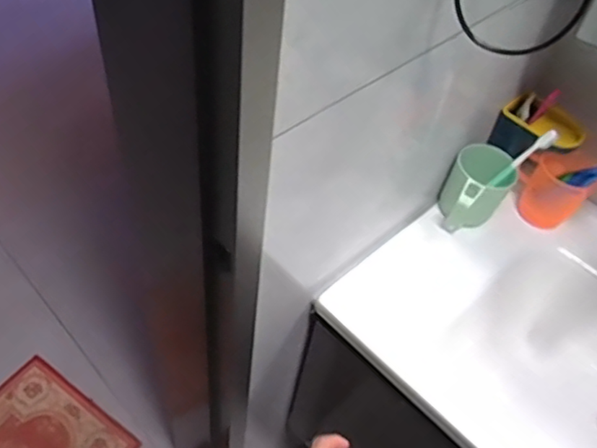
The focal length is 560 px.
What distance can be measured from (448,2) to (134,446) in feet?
4.230

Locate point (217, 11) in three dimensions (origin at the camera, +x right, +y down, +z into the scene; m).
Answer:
(-0.052, -0.135, 0.354)

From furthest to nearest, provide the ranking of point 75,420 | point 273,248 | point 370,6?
point 75,420 > point 273,248 > point 370,6

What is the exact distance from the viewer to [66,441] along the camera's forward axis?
1382 millimetres

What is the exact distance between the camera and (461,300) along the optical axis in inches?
35.10

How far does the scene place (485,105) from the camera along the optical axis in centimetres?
89.3

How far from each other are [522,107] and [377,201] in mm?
271

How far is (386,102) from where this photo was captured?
0.847 meters

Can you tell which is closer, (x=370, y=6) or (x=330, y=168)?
(x=370, y=6)

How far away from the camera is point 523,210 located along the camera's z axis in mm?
941

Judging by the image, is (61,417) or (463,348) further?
(61,417)

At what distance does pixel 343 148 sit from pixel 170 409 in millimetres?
933

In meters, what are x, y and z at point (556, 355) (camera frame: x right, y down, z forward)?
(0.403, 0.206, 0.898)

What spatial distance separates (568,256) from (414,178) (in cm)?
28.0

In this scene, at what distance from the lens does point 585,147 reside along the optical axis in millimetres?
1081

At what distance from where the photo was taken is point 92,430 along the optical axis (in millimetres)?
1411

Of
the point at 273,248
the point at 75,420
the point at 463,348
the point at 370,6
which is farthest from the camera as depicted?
the point at 75,420

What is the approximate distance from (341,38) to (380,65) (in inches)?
1.71

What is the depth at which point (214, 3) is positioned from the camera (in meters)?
0.350

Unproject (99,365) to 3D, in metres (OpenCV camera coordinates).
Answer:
(-0.548, 0.389, 1.517)

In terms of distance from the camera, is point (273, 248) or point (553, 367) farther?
point (553, 367)

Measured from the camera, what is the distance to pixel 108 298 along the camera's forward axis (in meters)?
1.569

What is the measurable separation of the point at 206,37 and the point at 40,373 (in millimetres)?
1392
